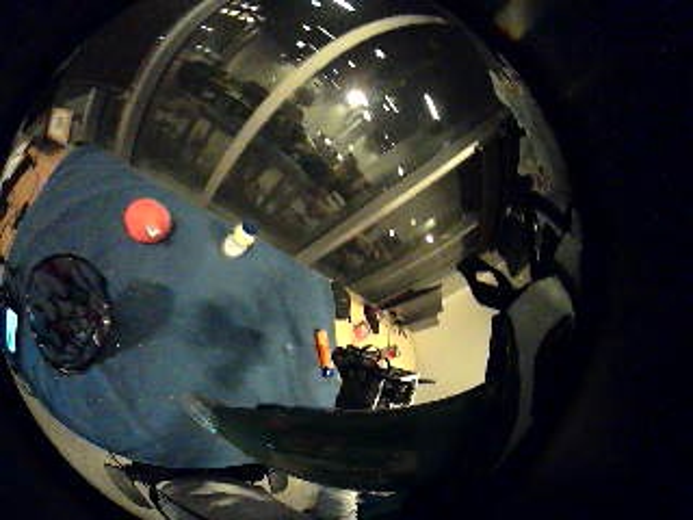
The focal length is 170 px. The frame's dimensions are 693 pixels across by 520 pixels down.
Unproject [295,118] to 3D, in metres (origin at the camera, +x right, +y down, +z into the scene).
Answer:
(-0.003, -0.353, 0.320)

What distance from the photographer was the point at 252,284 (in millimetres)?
510

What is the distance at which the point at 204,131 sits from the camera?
31.5 centimetres

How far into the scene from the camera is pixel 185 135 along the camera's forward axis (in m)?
0.312

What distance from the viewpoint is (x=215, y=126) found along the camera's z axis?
12.27 inches

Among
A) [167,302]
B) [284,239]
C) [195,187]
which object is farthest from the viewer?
[284,239]

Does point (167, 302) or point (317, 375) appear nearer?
point (167, 302)

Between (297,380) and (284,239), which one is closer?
(297,380)

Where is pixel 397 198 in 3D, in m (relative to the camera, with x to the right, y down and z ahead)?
(0.311, -0.207, 0.452)

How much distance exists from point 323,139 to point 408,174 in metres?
0.279

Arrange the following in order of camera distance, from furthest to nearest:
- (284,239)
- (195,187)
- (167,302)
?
(284,239)
(195,187)
(167,302)

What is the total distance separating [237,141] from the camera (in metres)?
0.343

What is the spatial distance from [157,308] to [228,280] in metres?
0.206

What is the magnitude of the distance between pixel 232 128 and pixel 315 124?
202 millimetres

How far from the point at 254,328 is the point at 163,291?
254 millimetres

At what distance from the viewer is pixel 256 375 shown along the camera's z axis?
38.2 centimetres

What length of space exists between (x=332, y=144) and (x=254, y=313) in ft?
1.673

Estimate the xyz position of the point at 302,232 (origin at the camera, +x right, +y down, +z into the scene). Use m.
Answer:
(0.019, -0.117, 0.608)

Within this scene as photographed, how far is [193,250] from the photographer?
412mm

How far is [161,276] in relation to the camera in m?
0.320

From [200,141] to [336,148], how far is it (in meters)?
0.360

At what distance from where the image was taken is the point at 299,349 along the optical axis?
1.726 ft

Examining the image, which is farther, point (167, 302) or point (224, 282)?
point (224, 282)
